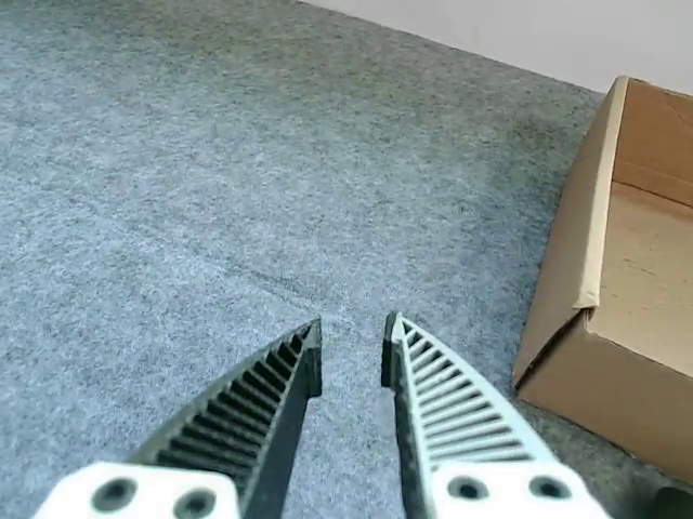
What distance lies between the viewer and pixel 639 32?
13.74 inches

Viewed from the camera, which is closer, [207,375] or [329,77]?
[207,375]

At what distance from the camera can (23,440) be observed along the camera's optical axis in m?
0.17

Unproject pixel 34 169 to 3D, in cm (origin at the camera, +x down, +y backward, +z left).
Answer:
(-4.4, -25.1, 15.5)

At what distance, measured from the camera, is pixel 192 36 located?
1.119 ft

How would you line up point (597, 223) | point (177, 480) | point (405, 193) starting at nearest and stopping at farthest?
point (177, 480) → point (597, 223) → point (405, 193)

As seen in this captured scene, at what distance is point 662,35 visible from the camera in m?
0.34

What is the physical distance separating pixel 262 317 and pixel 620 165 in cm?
23.8

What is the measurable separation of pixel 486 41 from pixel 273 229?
26.7cm

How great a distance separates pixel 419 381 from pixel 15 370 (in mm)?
165

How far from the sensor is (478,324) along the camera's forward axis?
0.23m

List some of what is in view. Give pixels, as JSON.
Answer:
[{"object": "box", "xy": [585, 271]}]

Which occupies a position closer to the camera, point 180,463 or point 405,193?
point 180,463

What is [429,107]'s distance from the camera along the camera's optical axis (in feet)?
1.09

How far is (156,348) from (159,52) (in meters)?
0.22

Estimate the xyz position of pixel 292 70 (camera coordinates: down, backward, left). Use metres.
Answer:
(-0.124, -0.333, 0.031)

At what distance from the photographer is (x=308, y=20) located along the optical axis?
14.86 inches

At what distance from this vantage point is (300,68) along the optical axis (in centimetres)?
33.5
